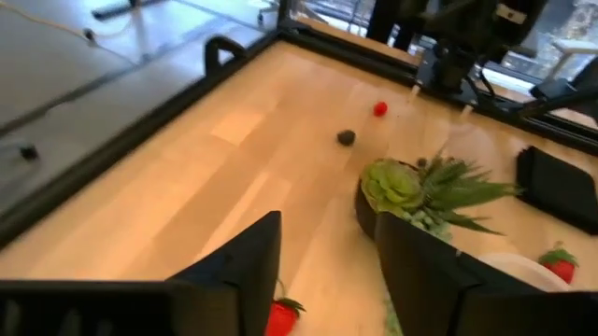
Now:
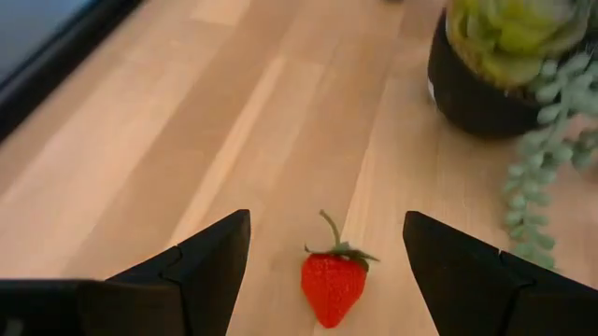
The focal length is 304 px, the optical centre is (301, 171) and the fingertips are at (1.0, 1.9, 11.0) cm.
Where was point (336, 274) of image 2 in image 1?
[281, 313]
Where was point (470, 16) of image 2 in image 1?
[372, 180]
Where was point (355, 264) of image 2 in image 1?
[292, 311]
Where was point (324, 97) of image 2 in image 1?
[290, 204]
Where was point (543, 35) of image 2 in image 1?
[403, 198]
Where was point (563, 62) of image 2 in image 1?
[413, 213]
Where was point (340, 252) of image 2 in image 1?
[284, 302]
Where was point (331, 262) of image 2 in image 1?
[279, 307]
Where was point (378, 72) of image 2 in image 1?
[327, 193]
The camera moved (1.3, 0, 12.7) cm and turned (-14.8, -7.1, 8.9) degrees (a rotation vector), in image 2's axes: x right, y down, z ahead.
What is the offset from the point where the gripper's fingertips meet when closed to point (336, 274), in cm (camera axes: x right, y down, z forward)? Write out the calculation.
In image 1: (281, 313)
Lens distortion: small
Without the rotation = (281, 313) rotated by (14.8, 7.1, -8.9) degrees = (334, 225)
Shift in y = 225 - 274 = -49 px
Pixels from centre = 225 - 171 = 54 px
Depth = (focal length × move down - pixels from centre × move ahead) / shift = (304 × 0 - 54 × 12.7) / (-49) = (0 - 685.8) / (-49) = -685.8 / (-49) = 14.0 cm
Right of the camera = (x - centre x) × depth / focal length = (336 - 301) × 14.0 / 304 = 1.6 cm
Down from the camera = (y - centre y) × depth / focal length = (274 - 171) × 14.0 / 304 = 4.7 cm
From the fingertips = (right, down, depth) - fingertips = (1.6, 4.7, 14.0) - (1.0, 1.9, 11.0) = (0.6, 2.8, 3.0) cm
Between the fingers? no
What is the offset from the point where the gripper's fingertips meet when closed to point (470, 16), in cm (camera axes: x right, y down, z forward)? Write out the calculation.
In image 1: (372, 180)
Lens distortion: small
Without the rotation = (372, 180) rotated by (14.8, 7.1, -8.9) degrees = (410, 84)
Shift in y = 84 - 16 = 68 px
Pixels from centre = 84 - 171 = -87 px
Depth = (focal length × move down - pixels from centre × move ahead) / shift = (304 × 0 - (-87) × 12.7) / 68 = (0 - (-1104.9)) / 68 = 1104.9 / 68 = 16.2 cm
Right of the camera ≈ 9.1 cm
Down from the camera ≈ -8.4 cm
From the fingertips = (right, down, depth) - fingertips = (9.1, -8.4, 16.2) - (1.0, 1.9, 11.0) = (8.1, -10.3, 5.2) cm
Between the fingers? no
